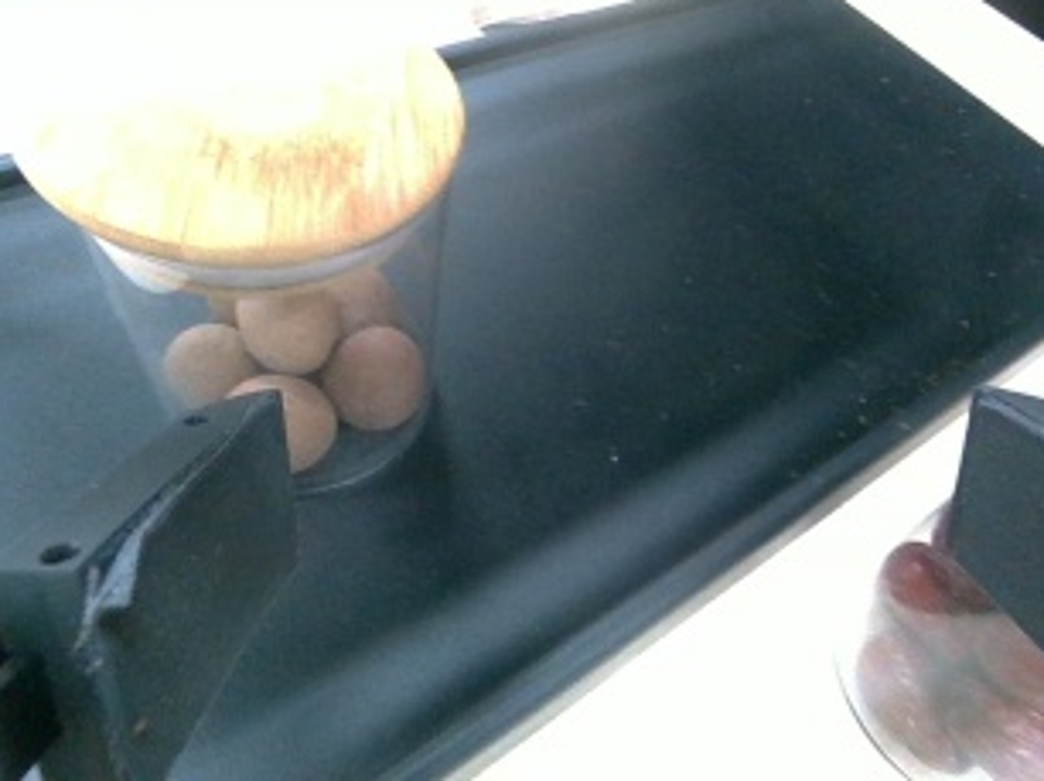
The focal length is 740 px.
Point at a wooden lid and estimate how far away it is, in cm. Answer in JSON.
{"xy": [243, 151], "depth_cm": 11.1}
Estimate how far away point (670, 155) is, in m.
0.27
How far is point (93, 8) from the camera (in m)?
0.28
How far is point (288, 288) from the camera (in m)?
0.11
